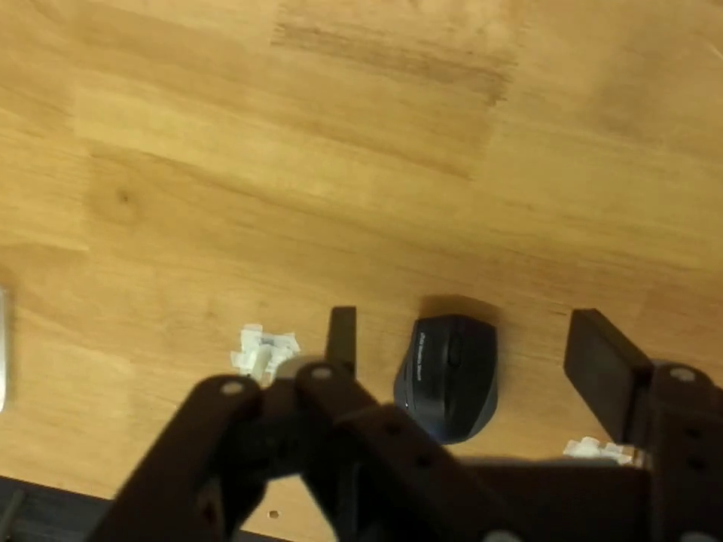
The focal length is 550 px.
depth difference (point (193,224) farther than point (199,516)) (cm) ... 27.3
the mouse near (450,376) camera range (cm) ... 35.0
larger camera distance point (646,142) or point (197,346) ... point (197,346)
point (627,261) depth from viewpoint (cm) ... 34.8
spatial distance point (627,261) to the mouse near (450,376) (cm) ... 13.3
